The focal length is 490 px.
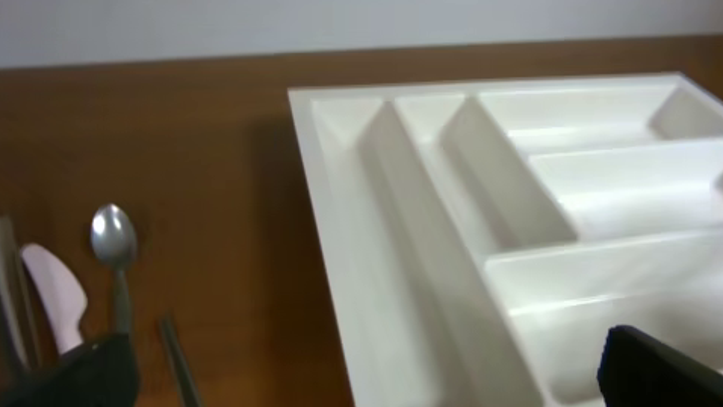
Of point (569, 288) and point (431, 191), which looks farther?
point (431, 191)

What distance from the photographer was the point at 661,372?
7.7 centimetres

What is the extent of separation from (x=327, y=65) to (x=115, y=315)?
1.270ft

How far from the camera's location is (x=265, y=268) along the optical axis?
355 mm

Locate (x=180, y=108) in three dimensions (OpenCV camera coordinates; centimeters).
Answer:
(-18.7, -9.9, 50.7)

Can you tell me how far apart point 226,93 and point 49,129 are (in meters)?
0.171

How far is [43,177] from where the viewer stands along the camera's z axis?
411 mm

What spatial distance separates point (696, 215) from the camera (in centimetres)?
42.8

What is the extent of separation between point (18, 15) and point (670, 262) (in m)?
0.653

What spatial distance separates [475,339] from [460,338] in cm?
1.7

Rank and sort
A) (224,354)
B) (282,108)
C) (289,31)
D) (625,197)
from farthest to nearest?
(289,31), (282,108), (625,197), (224,354)

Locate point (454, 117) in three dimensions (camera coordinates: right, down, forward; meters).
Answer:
(0.090, -0.083, 0.470)

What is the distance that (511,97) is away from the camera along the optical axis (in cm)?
47.4

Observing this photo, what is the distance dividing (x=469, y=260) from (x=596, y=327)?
0.336 ft

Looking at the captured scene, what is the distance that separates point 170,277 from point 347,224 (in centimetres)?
13.4

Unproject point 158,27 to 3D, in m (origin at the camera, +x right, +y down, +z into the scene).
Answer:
(-0.234, -0.202, 0.559)

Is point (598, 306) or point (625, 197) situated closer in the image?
point (598, 306)

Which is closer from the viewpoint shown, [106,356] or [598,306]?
[106,356]

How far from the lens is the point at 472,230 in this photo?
394 mm

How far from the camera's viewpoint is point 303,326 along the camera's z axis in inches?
12.66

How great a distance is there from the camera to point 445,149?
1.553ft

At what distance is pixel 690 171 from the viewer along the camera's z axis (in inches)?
17.54

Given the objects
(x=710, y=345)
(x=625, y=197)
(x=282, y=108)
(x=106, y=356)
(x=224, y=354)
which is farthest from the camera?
(x=282, y=108)
